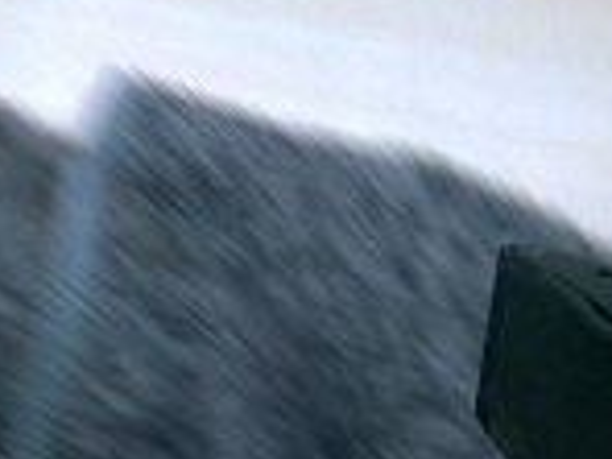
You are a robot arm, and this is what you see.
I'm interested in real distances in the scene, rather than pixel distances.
- Measure how far pixel (225,345) and pixel (341,208) are from each other.
- 3.5 centimeters.
- Is pixel (337,427) nearer to the camera than pixel (543,341), or the other way round?
- Pixel (543,341).
- depth of pixel (6,212)
- 16.5 centimeters.
